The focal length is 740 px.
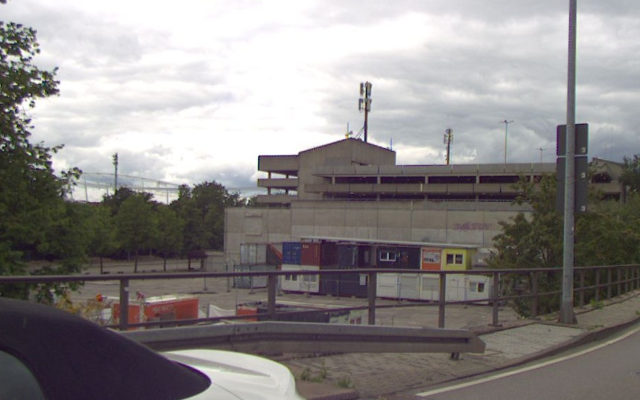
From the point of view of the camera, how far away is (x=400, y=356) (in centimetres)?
959

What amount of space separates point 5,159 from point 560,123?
13022 mm

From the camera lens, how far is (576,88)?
14.8m

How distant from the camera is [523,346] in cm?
1153

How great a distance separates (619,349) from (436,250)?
68081mm

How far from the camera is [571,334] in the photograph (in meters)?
13.1

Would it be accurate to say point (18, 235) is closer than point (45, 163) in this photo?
Yes

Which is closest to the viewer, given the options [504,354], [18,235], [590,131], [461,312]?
[504,354]

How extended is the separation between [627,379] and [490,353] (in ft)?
6.52

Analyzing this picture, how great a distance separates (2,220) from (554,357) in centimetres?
1226

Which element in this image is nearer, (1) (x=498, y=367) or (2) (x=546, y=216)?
(1) (x=498, y=367)

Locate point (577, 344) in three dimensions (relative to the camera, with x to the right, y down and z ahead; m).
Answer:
(4.36, 2.37, 12.67)

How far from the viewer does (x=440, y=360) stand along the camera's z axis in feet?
31.7

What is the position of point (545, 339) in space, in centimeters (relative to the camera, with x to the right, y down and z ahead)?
(369, 223, 1230)

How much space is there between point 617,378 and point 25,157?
14.7m

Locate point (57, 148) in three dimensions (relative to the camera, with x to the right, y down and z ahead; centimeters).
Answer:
(-714, -135, 1983)

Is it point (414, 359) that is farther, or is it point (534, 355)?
point (534, 355)

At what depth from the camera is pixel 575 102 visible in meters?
14.8

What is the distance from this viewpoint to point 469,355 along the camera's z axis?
10.1 meters

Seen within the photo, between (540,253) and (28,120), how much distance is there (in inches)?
997

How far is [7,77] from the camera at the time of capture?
17.7 m

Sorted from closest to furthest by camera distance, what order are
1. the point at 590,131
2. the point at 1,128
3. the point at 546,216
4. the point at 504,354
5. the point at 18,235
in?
1. the point at 504,354
2. the point at 590,131
3. the point at 18,235
4. the point at 1,128
5. the point at 546,216

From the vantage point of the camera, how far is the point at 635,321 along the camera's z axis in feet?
56.5
